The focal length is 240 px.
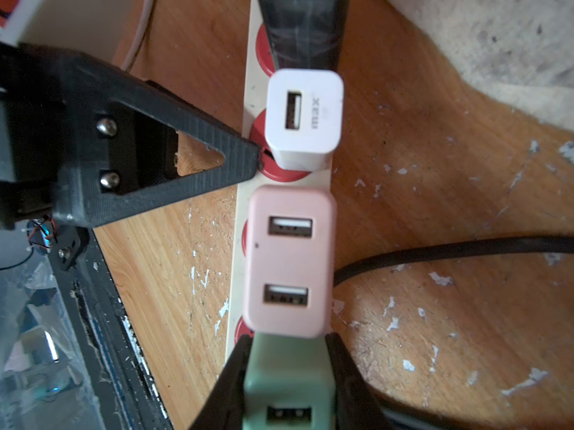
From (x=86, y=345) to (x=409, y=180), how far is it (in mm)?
396

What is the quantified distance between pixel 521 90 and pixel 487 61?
1.9 centimetres

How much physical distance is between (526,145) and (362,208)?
7.8 centimetres

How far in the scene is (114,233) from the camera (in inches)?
10.56

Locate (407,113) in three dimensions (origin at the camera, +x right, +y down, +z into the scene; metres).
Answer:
(0.066, -0.052, 0.130)

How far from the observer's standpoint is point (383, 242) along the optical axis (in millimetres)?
139

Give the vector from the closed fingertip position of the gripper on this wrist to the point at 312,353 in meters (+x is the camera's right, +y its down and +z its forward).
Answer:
(0.006, -0.011, -0.024)

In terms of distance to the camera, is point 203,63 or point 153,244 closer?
point 203,63

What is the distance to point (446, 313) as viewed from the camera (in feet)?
0.41

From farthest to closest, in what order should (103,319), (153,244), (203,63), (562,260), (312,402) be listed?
(103,319) → (153,244) → (203,63) → (562,260) → (312,402)

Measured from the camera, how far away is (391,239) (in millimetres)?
137

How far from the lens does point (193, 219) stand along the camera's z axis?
211 mm

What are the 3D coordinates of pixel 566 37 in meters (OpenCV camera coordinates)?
(0.104, -0.061, 0.087)

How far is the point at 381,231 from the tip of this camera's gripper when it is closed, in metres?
0.08

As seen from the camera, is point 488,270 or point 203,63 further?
point 203,63

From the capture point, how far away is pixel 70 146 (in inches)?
3.96

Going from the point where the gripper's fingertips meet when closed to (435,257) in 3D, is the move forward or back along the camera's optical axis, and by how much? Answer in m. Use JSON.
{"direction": "forward", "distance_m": 0.029}

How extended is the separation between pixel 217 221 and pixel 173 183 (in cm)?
8.9

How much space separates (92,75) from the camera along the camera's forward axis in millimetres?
96

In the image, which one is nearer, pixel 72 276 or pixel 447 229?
pixel 447 229

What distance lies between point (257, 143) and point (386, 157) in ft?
0.24

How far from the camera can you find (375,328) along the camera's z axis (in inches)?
5.62

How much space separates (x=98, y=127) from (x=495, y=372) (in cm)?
20.9

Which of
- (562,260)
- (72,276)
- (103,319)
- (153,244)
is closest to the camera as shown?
(562,260)

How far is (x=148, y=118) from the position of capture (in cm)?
12.1

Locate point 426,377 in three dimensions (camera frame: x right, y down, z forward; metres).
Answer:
(0.076, 0.082, 0.131)

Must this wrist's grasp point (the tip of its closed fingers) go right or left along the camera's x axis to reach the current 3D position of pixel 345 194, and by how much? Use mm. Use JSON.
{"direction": "right", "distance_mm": 34}
